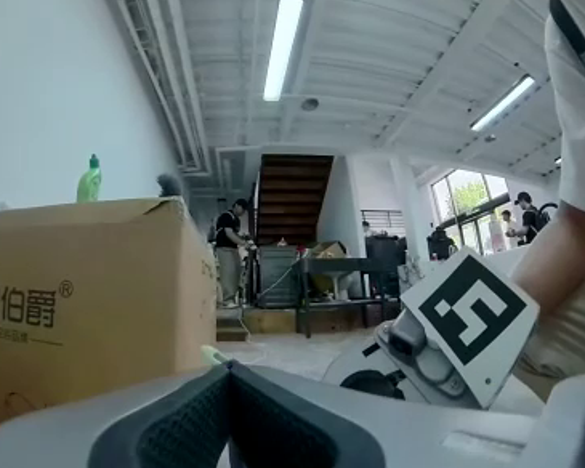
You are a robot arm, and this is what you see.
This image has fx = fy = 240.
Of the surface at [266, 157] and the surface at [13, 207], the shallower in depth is the surface at [13, 207].
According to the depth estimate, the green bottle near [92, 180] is 53 cm from the camera.
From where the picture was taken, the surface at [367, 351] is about 19 cm away.
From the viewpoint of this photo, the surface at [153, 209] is 41 cm away.
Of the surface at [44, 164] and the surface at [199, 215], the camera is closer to the surface at [44, 164].
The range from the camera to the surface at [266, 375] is 9 cm.
